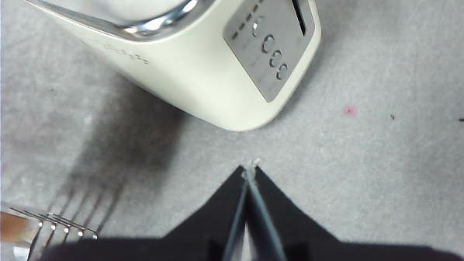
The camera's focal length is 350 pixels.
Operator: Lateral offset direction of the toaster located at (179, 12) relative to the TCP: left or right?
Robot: left
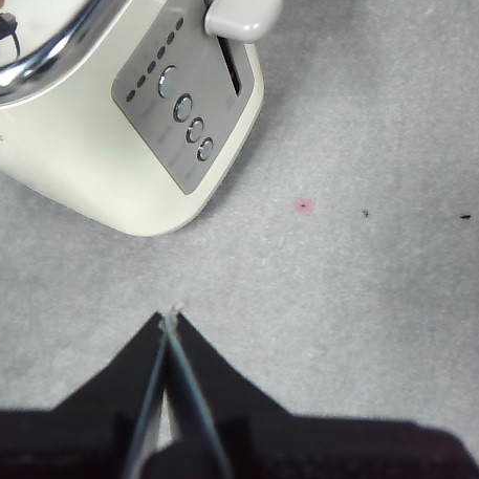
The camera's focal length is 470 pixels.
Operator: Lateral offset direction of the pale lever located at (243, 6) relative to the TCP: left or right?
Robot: right
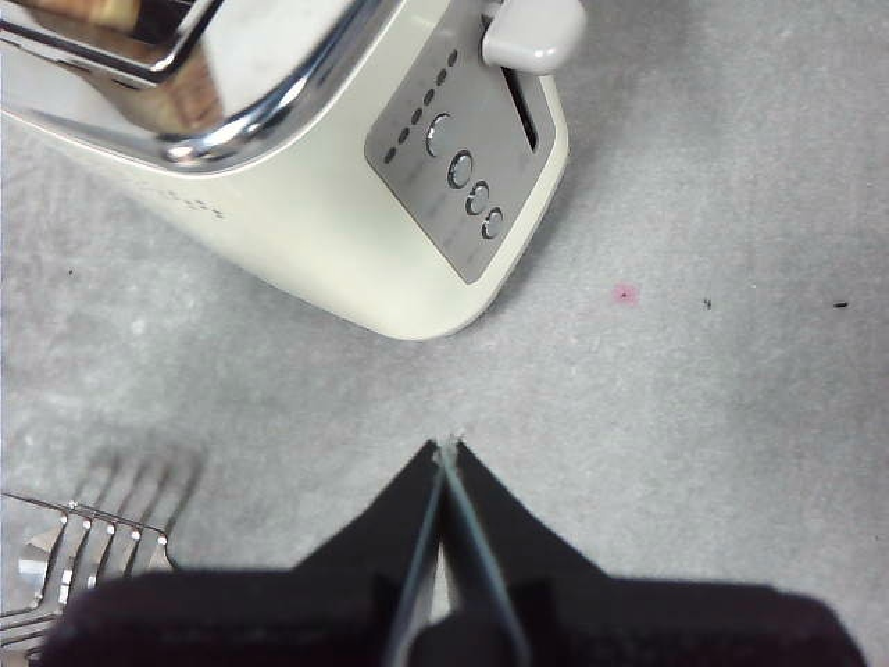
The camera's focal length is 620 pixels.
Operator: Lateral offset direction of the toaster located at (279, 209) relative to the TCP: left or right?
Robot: left
